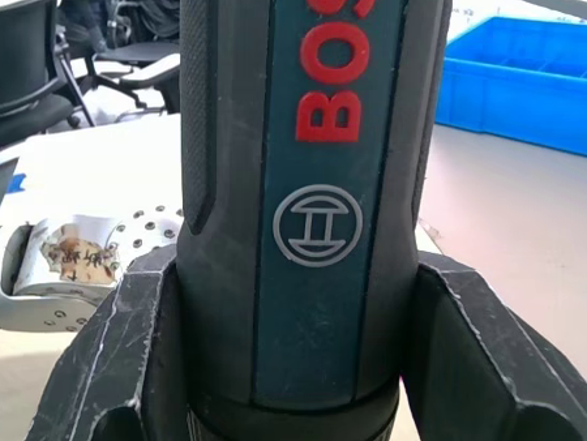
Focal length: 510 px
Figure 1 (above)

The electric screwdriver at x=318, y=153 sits 2.5 inches from the camera.
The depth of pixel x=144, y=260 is 3.1 inches.
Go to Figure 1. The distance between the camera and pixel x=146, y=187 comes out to 21.9 inches.
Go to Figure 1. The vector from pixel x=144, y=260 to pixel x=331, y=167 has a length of 1.4 inches.
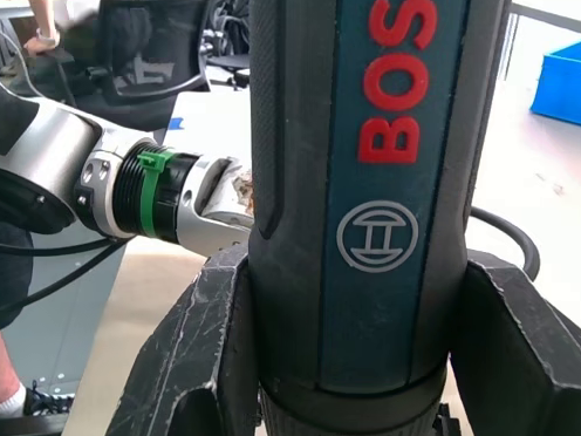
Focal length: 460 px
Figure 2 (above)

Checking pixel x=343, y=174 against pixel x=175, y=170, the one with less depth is pixel x=343, y=174.
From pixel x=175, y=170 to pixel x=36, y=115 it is 3.6 inches.
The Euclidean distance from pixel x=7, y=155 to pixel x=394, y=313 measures 10.2 inches.
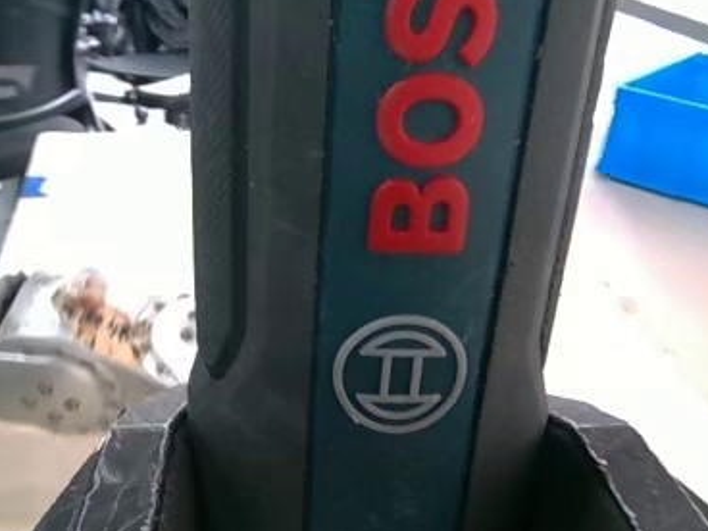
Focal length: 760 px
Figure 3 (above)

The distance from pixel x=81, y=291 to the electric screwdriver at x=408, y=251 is 9.6 inches.
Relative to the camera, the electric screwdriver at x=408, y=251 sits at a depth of 2.4 inches.
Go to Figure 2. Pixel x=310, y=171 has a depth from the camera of 2.4 inches.
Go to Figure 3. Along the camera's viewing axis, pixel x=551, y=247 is 2.6 inches out.
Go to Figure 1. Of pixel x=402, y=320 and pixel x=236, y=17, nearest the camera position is pixel x=236, y=17.
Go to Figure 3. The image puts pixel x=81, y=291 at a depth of 11.1 inches.
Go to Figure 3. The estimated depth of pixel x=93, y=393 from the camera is 10.6 inches.
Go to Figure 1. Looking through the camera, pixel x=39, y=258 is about 10.1 inches away.
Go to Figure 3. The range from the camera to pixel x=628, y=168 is 25.5 inches.
